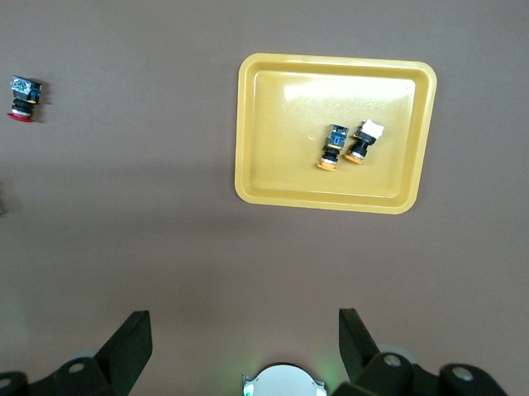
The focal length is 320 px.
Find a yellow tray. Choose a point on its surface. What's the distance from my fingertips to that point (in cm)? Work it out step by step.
Where the fingertips would meet: pixel (245, 315), depth ≈ 16.4 cm
Yellow tray: pixel (293, 95), depth ≈ 57.6 cm
Ahead = object depth − fingertip depth = 57.6 − 16.4 = 41.2 cm
Right of the fingertips ≈ 5.9 cm
Down from the fingertips ≈ -24.8 cm
Straight-line distance = √(ahead² + right² + down²) = √(41.2² + 5.9² + (-24.8)²) = 48.4 cm
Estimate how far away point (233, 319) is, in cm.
69.6
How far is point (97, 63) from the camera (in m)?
0.586
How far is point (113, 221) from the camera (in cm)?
66.1
